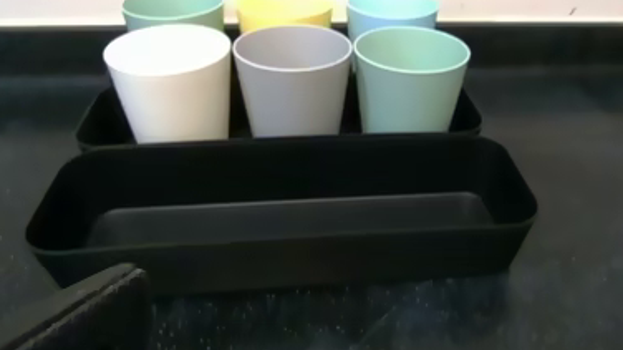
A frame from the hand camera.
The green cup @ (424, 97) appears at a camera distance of 35 centimetres.
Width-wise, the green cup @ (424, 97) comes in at 7 centimetres.
